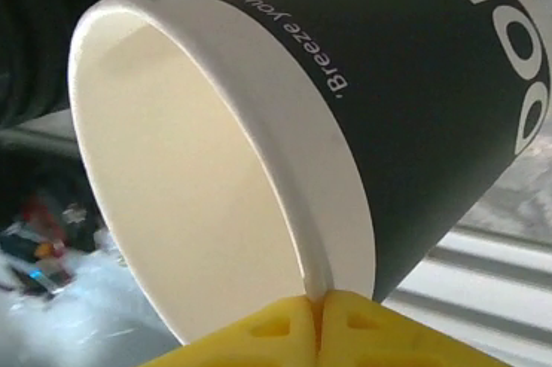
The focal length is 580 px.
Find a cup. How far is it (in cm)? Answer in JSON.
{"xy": [287, 137], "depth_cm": 8.7}
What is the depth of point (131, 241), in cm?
14.8
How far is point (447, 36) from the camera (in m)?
0.12
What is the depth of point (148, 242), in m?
0.15
